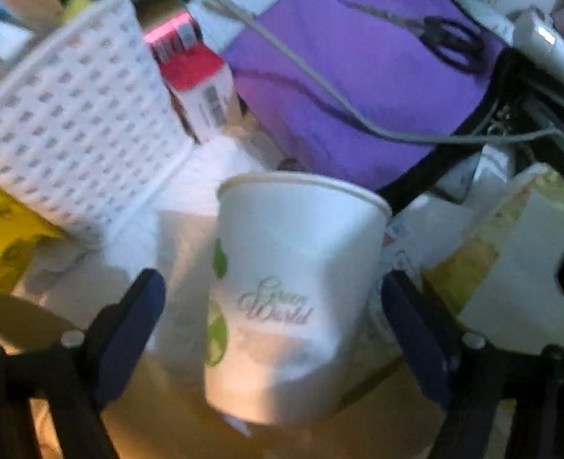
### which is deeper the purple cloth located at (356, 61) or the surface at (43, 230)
the purple cloth located at (356, 61)

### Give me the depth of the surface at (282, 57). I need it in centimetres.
16.5 centimetres

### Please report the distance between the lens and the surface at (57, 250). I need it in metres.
0.153 metres

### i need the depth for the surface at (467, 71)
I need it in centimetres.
17.2 centimetres

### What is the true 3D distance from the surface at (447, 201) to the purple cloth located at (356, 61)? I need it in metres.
0.100 metres

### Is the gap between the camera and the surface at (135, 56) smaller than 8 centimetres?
nope

